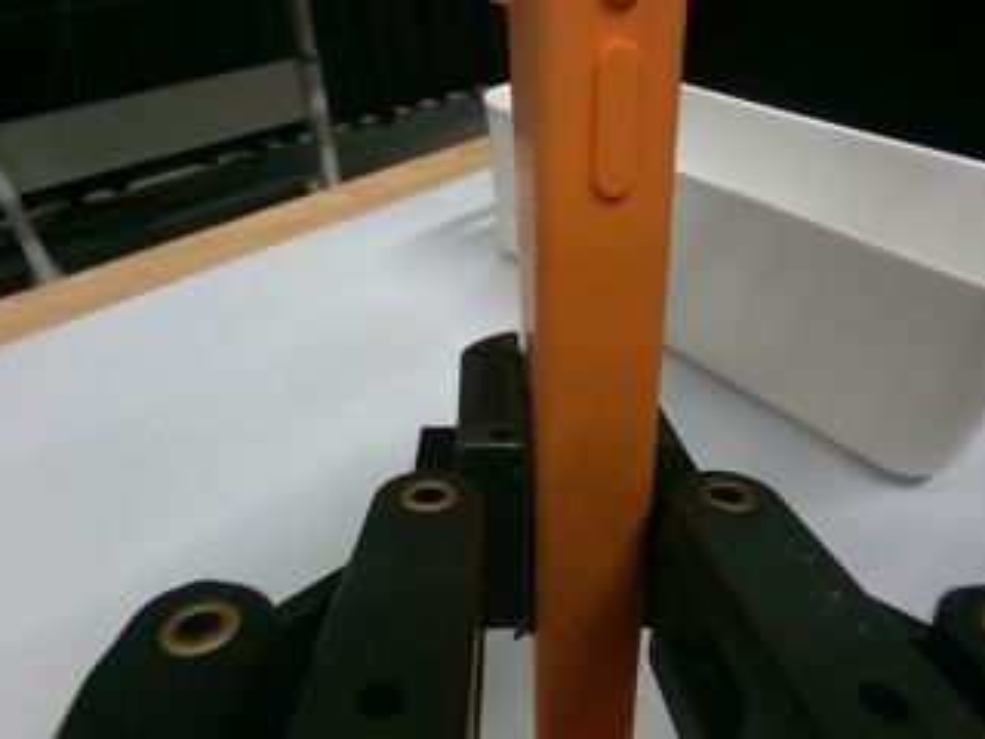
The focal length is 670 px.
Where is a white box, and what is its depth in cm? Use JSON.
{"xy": [888, 266], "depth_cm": 22.4}
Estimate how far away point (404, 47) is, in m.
2.318
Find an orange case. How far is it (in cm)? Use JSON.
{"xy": [598, 47], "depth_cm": 6.1}
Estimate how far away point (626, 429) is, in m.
0.074
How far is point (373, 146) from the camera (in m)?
2.254
